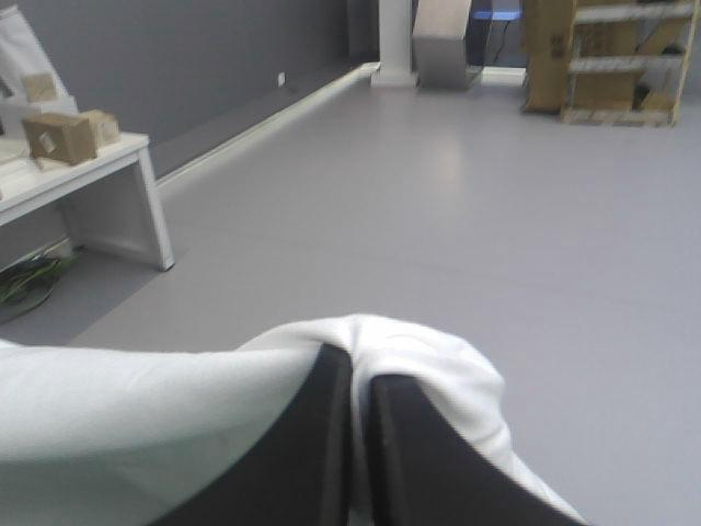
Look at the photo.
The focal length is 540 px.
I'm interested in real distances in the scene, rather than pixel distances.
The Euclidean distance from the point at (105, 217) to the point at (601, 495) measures 1.89 metres.
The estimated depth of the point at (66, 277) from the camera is 2.04 metres.
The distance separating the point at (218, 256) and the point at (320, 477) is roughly 2.11 metres.
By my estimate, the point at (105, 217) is 2.13 metres from the camera.
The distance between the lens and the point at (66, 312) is 1.84 metres.
